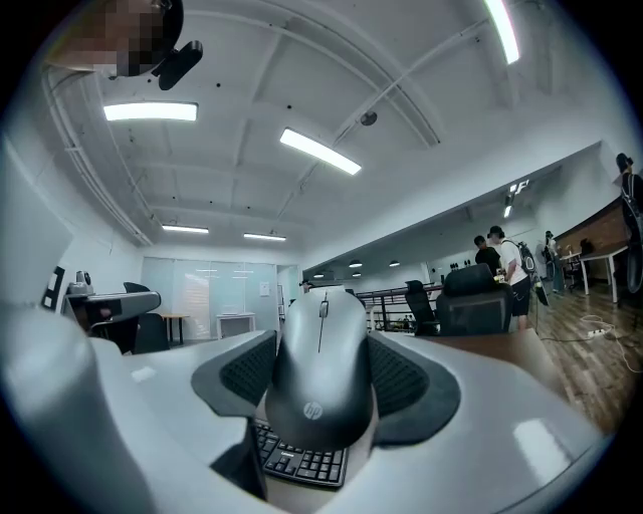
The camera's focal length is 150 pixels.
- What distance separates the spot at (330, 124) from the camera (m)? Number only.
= 2.07
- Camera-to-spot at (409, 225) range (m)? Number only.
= 2.62
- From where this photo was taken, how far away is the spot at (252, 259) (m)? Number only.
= 5.10
